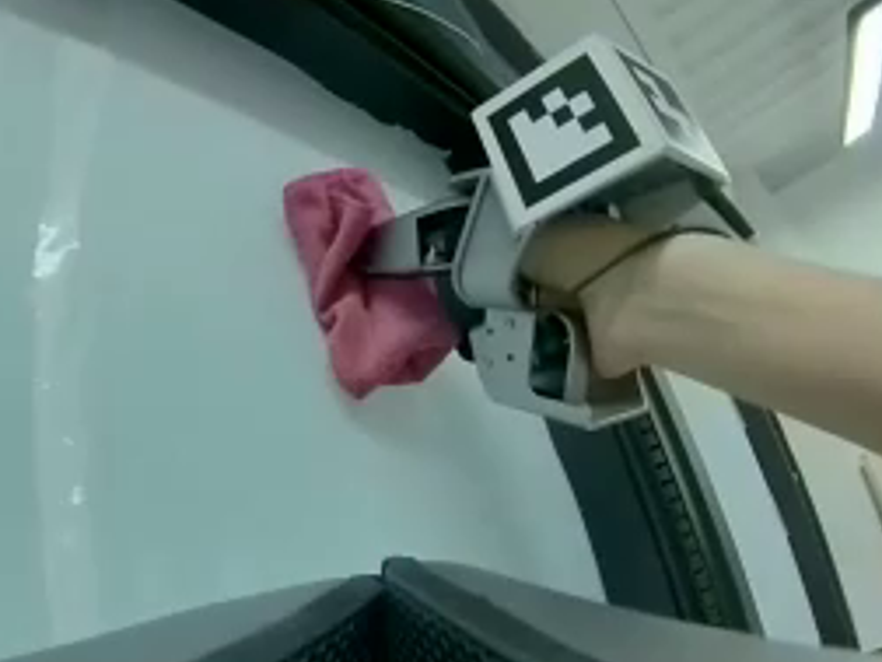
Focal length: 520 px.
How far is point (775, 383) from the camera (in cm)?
17.5
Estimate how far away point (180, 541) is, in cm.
18.0
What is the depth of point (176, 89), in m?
0.306
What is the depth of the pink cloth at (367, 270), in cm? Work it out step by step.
Physical size ≈ 13.8 cm
Edges: (336, 170), (404, 384)
Apparent size = √((404 − 336)² + (384 − 170)²) = 225 px
Distance from the camera = focal length × physical size / apparent size = 520 × 13.8 / 225 = 31.9 cm
